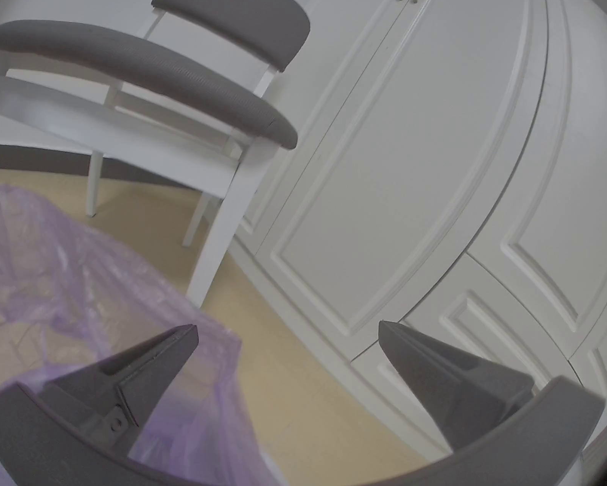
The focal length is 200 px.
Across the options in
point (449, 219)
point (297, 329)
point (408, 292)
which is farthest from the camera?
point (297, 329)

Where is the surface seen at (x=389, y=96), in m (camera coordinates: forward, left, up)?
(0.364, -0.204, 0.326)

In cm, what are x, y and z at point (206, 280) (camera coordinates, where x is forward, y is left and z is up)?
(21.9, 11.6, -4.7)

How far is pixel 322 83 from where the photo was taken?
442mm

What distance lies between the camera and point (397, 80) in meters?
0.346

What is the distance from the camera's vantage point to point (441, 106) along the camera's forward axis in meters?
0.310

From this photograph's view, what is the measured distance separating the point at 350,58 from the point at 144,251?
0.780 meters

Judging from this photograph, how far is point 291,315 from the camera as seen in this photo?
549 millimetres

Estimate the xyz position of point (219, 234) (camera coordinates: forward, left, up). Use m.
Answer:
(0.191, 0.086, 0.009)

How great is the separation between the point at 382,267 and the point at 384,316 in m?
0.108

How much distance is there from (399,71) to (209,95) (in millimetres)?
479

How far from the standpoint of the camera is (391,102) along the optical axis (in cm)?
36.3

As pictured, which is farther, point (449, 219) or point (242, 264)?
point (242, 264)

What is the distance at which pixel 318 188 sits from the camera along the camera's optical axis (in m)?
0.474

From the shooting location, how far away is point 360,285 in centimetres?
43.4

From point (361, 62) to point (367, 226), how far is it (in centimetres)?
42.4

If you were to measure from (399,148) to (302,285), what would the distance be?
1.307 feet

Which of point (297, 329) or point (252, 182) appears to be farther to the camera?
point (297, 329)

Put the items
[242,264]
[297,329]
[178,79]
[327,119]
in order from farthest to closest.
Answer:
[242,264] > [297,329] > [327,119] > [178,79]

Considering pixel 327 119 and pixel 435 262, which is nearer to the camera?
pixel 435 262

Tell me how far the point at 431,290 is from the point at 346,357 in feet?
0.846

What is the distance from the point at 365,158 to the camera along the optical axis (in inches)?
16.10

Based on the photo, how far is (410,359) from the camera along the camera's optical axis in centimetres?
7.0
